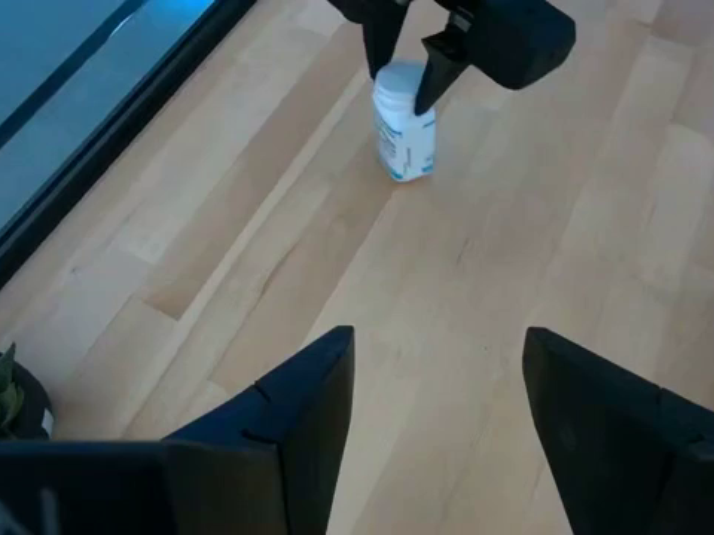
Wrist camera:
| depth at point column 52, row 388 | 37.2 centimetres. |
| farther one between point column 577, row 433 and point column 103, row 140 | Point column 103, row 140. |
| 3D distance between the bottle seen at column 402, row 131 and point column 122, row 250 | 25.1 centimetres. |
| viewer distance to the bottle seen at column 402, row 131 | 36.2 centimetres. |
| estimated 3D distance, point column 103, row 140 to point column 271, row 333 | 23.9 centimetres. |
